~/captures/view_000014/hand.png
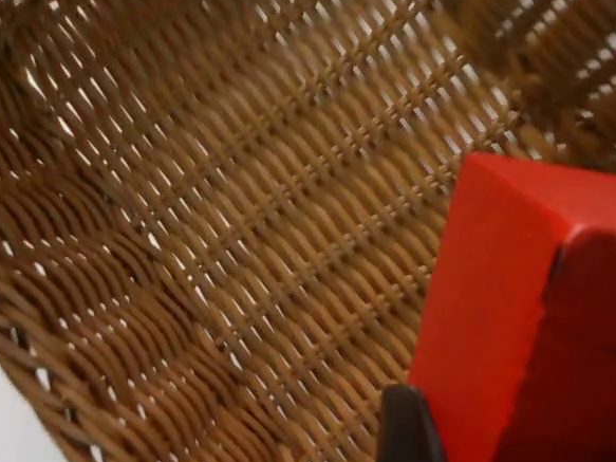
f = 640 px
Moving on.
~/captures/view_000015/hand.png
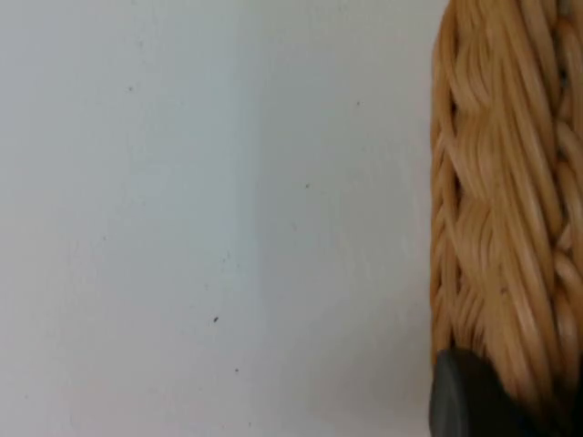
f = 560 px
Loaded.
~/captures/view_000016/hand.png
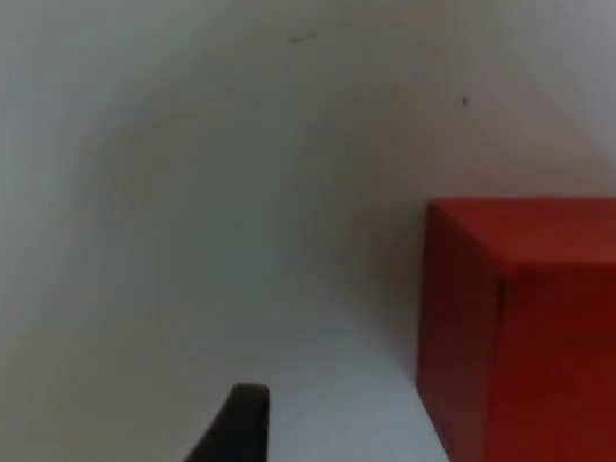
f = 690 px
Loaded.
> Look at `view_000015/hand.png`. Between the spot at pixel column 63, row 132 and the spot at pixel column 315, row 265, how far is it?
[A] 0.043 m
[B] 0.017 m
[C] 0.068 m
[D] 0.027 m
[C]
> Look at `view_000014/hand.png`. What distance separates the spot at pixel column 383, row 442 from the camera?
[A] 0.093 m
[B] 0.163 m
[A]
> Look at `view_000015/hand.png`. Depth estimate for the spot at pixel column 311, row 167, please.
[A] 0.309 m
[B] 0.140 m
[B]
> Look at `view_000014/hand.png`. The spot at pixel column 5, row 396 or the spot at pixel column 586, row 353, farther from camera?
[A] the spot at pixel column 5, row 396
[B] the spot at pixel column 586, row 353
[A]
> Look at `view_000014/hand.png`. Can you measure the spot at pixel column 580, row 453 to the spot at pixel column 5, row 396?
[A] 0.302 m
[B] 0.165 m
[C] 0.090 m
[A]
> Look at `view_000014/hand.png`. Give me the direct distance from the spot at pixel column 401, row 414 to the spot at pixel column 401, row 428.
0.005 m.
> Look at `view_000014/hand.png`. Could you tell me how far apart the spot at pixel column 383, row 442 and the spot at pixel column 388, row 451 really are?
0.003 m.
